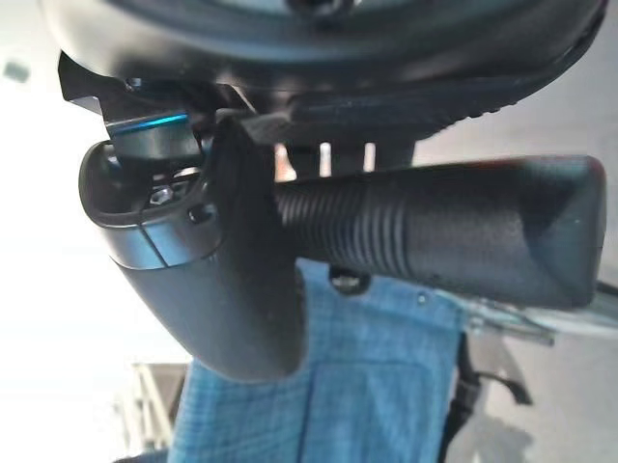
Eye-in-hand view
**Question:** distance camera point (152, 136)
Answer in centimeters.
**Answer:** 5.8 centimeters.

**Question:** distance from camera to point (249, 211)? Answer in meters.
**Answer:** 0.067 meters.

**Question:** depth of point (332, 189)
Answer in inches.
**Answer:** 3.1 inches.

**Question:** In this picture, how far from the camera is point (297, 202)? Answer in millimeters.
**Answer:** 82 millimeters.

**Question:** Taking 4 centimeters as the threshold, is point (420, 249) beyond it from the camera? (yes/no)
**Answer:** Yes.

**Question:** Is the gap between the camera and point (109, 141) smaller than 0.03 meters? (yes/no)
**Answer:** No.

